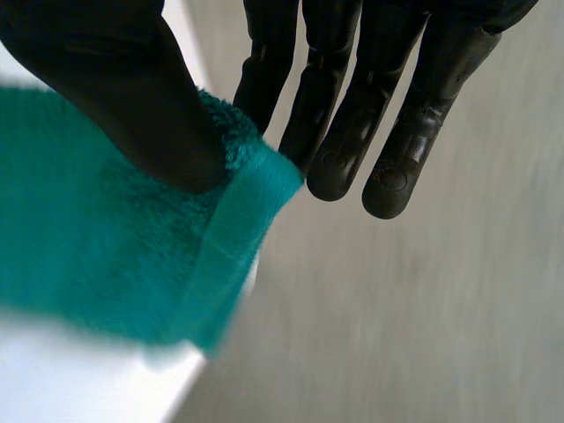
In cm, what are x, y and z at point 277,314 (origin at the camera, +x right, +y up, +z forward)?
(-0.4, -20.9, 69.0)

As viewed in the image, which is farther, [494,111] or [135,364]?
[494,111]

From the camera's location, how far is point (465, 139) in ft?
1.737

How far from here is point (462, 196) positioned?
0.553 m

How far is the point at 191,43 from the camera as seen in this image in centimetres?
54.3

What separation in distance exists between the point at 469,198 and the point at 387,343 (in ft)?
1.005

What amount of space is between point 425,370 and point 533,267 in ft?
0.882

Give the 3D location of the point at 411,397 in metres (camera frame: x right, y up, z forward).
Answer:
(0.260, -0.370, 0.677)

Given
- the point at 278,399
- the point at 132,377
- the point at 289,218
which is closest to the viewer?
the point at 132,377

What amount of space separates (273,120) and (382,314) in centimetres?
40.2

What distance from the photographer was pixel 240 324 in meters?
0.717

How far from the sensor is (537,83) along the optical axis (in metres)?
0.490

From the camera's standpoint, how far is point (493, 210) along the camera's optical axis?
1.801 ft

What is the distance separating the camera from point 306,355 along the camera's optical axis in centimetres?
70.3

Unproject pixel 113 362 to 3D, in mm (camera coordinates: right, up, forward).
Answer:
(-129, -120, 268)

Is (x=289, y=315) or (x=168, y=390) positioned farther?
(x=289, y=315)

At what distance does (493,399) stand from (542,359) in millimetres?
118

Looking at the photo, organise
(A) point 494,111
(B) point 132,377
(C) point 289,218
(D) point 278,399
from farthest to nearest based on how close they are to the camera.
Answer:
(D) point 278,399, (C) point 289,218, (A) point 494,111, (B) point 132,377

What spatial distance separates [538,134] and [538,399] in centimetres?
47.5

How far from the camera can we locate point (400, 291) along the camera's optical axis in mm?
620

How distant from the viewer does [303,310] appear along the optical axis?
26.59 inches

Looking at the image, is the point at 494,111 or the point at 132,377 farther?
the point at 494,111

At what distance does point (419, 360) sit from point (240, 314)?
35.7cm
